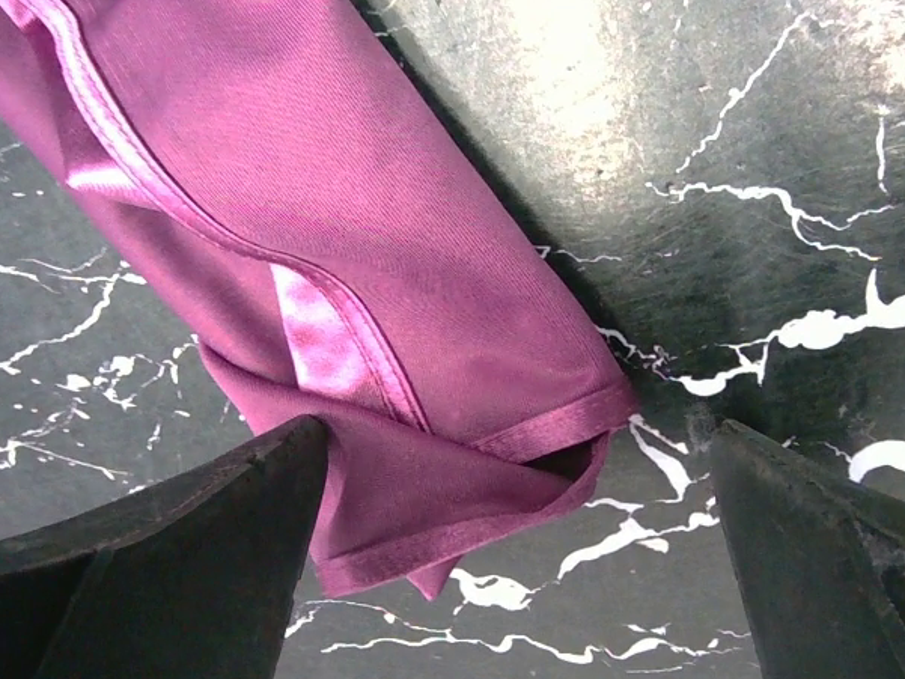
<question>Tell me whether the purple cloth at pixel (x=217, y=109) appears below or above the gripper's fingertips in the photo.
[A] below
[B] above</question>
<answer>B</answer>
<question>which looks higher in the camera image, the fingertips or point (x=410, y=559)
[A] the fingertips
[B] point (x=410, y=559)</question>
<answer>A</answer>
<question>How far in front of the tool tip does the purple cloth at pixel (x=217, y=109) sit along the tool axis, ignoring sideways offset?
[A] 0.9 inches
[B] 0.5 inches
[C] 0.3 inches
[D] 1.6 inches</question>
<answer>D</answer>
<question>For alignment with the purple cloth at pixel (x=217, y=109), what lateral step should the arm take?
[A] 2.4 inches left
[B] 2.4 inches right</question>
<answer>A</answer>
